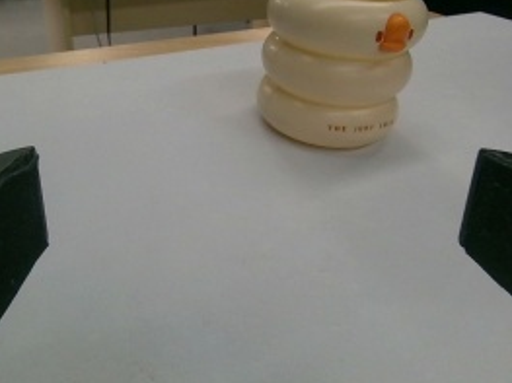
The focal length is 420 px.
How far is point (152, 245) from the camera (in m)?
0.21
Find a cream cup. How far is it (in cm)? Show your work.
Pixel: (341, 16)
Edge pixels: (267, 7), (425, 26)
Span in the image = sqrt((425 - 267)^2 + (26 - 7)^2) = 159 px
True span ≈ 9.7 cm
Distance from the camera = focal length * true span / span in the image = 420 * 9.7 / 159 = 25.6 cm
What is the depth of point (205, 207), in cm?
23.7
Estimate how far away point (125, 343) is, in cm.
16.6
